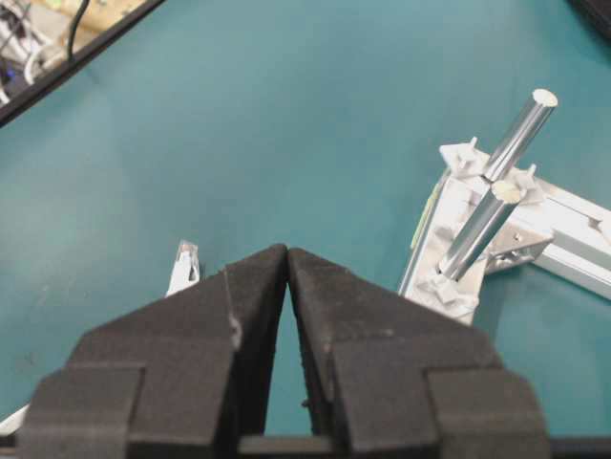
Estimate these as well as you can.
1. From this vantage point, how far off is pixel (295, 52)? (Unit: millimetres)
About 404 mm
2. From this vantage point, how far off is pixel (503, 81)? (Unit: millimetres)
About 433 mm
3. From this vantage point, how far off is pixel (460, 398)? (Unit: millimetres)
About 73 mm
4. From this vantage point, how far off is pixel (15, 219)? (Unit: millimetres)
About 275 mm
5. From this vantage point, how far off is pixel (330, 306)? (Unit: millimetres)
About 99 mm
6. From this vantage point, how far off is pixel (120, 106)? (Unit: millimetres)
About 338 mm
